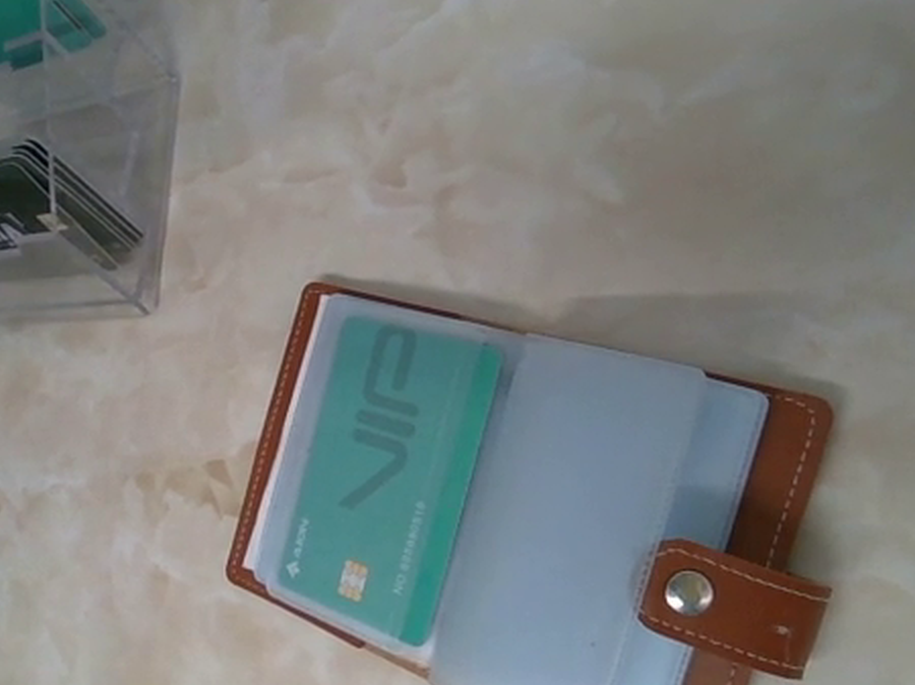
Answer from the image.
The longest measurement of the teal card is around 8.7 cm.
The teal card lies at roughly 23.0 cm from the camera.
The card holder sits 20.1 cm from the camera.
